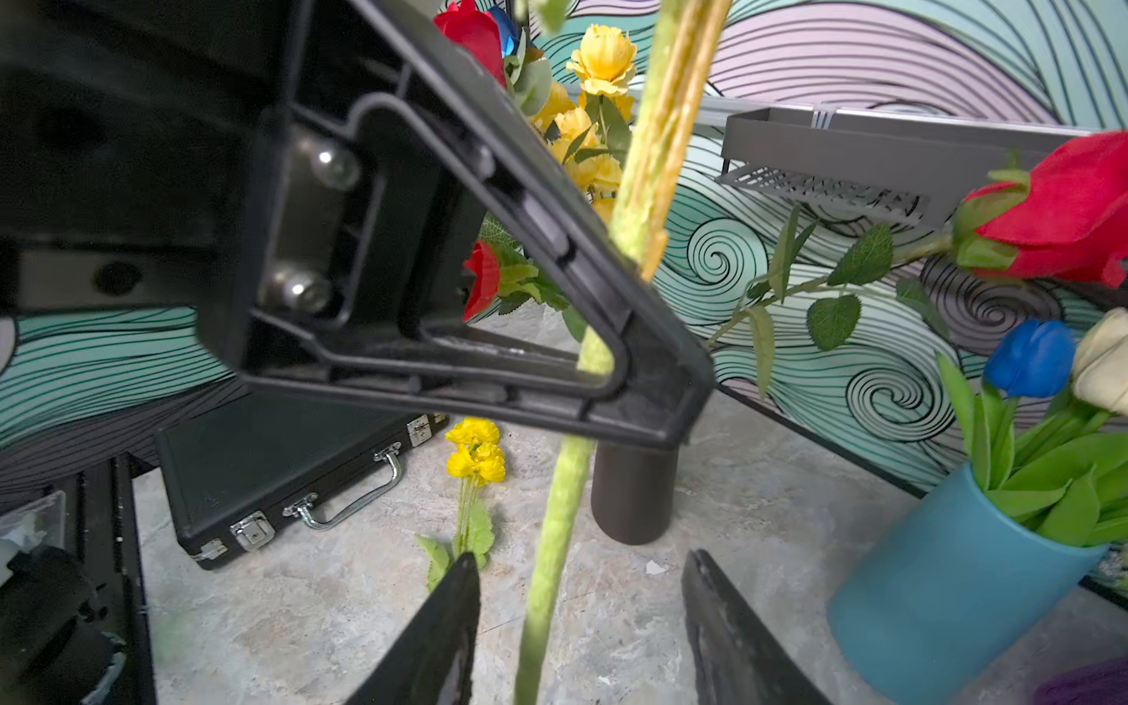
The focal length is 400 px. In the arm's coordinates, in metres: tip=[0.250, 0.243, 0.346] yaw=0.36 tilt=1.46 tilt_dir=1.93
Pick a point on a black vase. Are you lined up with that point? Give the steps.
Black vase: at (640, 515)
Spot straight below the gripper: (576, 574)
Error right in the image ≈ 0.080 m
Error up in the image ≈ 0.221 m
Image right, in the arm's axes = (cos(yaw), sin(yaw)) = (cos(0.36), sin(0.36)) = (0.936, 0.352)
Image up, in the arm's axes = (-sin(yaw), cos(yaw)) = (-0.352, 0.936)
Move = error right × image right + error up × image up = 0.080 × (0.936, 0.352) + 0.221 × (-0.352, 0.936) = (-0.003, 0.235) m
New position = tip + move = (0.250, 0.243) + (-0.003, 0.235) = (0.247, 0.478) m
Distance to move = √((-0.003)² + 0.235²) = 0.235 m
Lined up (within 0.02 m)? 0.235 ≥ 0.02, so no
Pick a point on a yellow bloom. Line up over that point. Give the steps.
Yellow bloom: at (601, 62)
Spot straight below the gripper: (576, 574)
Error right in the image ≈ 0.013 m
Error up in the image ≈ 0.325 m
Image right, in the arm's axes = (cos(yaw), sin(yaw)) = (cos(0.36), sin(0.36)) = (0.936, 0.352)
Image up, in the arm's axes = (-sin(yaw), cos(yaw)) = (-0.352, 0.936)
Move = error right × image right + error up × image up = 0.013 × (0.936, 0.352) + 0.325 × (-0.352, 0.936) = (-0.102, 0.309) m
New position = tip + move = (0.250, 0.243) + (-0.102, 0.309) = (0.148, 0.552) m
Distance to move = √((-0.102)² + 0.309²) = 0.325 m
Already lined up (within 0.02 m)? 0.325 ≥ 0.02, so no
